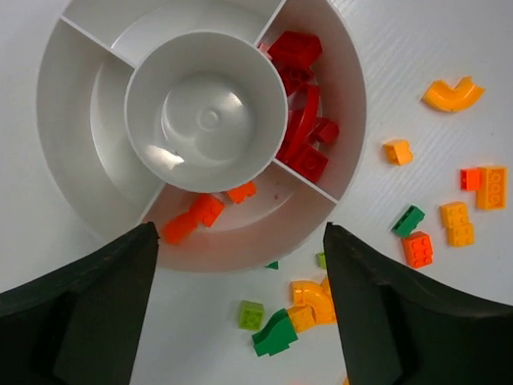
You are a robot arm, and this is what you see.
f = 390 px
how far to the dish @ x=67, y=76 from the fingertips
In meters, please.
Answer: 0.115 metres
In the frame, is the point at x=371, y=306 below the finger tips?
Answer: yes
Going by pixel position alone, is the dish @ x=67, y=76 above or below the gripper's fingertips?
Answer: above
